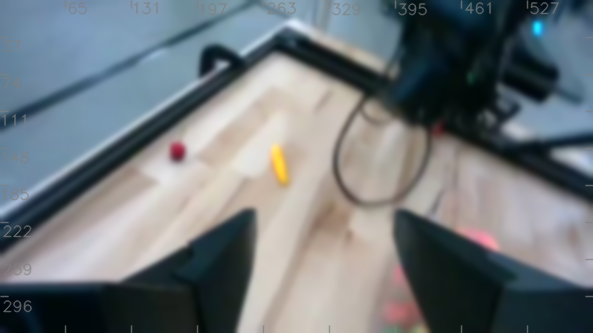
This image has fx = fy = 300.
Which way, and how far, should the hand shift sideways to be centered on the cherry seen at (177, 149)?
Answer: Approximately 0.162 m left.
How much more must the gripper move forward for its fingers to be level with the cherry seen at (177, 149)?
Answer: 0.260 m from the fingertips.
